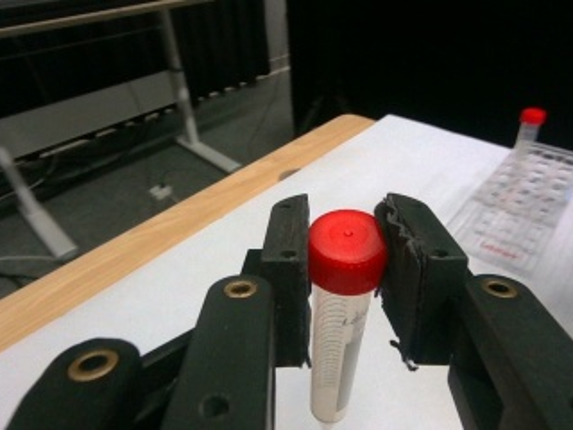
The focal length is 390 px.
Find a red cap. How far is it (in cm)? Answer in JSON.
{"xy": [348, 248], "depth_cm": 8.7}
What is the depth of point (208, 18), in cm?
221.6
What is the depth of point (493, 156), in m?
0.60
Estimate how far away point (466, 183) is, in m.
0.54
